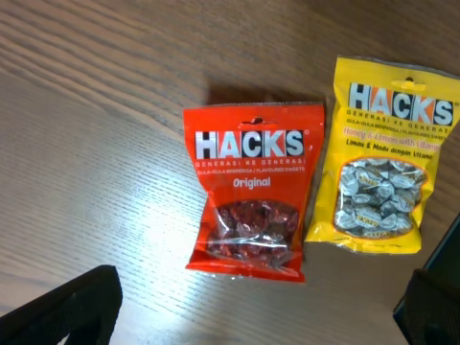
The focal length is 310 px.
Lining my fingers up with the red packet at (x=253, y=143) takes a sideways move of 0.6 centimetres left.
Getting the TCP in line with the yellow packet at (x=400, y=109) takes 11.4 centimetres right and 0.7 centimetres up.
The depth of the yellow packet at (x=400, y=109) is 25.4 centimetres.
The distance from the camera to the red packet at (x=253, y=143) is 25.4 centimetres.
